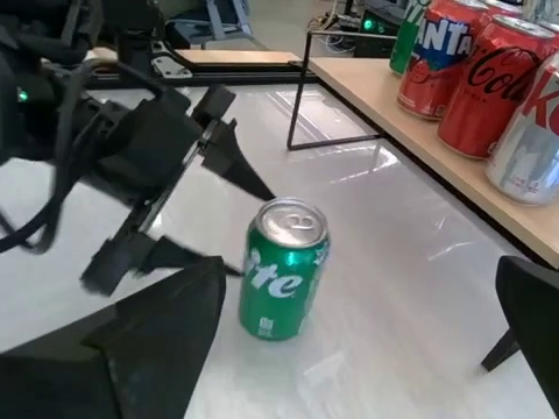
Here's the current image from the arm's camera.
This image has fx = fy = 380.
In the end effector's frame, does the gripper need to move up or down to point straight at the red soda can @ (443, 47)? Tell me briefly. It's up.
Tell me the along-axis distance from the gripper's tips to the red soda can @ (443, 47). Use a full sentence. The forward offset of the red soda can @ (443, 47) from the gripper's fingertips along the tool axis is 12.5 inches.
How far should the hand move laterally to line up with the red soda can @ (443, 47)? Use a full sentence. Seen from the wrist camera, the red soda can @ (443, 47) is offset from the fingertips by 4.0 inches to the right.
